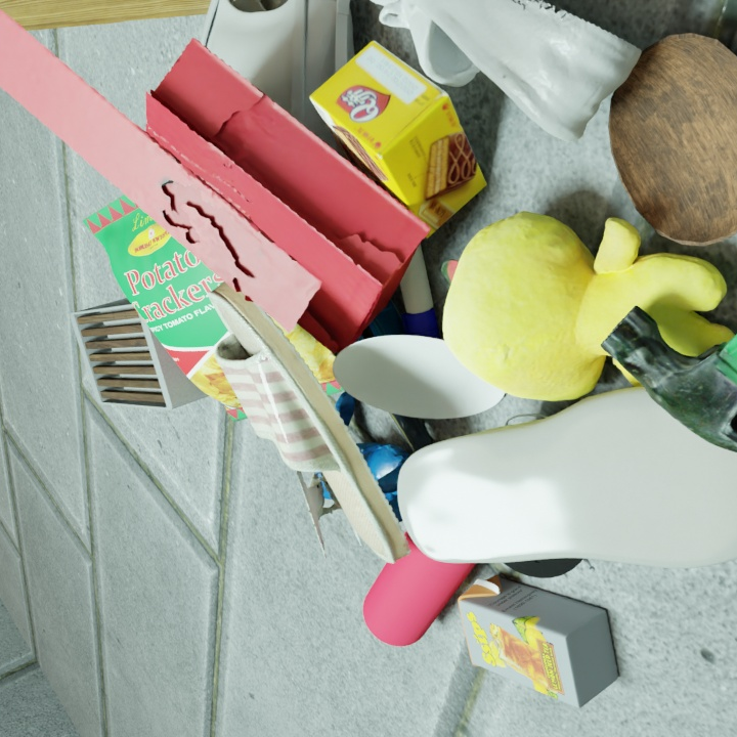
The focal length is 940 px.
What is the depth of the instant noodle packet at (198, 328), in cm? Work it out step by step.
Edge pixels: (101, 207), (336, 395)
Actual size across the line of sight ≈ 28.4 cm
Apparent size = √((336 − 101)² + (395 − 207)²) = 301 px
Distance from the camera = focal length × actual size ÷ apparent size = 940 × 28.4 ÷ 301 = 88.7 cm
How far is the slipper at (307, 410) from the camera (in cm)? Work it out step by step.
Edge pixels: (209, 294), (393, 562)
Actual size across the line of sight ≈ 25.3 cm
Apparent size = √((393 − 209)² + (562 − 294)²) = 325 px
Distance from the camera = focal length × actual size ÷ apparent size = 940 × 25.3 ÷ 325 = 73.2 cm
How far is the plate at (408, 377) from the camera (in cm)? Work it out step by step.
Edge pixels: (333, 370), (504, 393)
Actual size across the line of sight ≈ 13.3 cm
Apparent size = √((504 − 333)² + (393 − 370)²) = 173 px
Distance from the camera = focal length × actual size ÷ apparent size = 940 × 13.3 ÷ 173 = 72.3 cm
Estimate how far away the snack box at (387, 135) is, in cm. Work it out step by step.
Edge pixels: (344, 64), (467, 202)
Actual size across the line of sight ≈ 12.9 cm
Apparent size = √((467 − 344)² + (202 − 64)²) = 185 px
Distance from the camera = focal length × actual size ÷ apparent size = 940 × 12.9 ÷ 185 = 65.5 cm
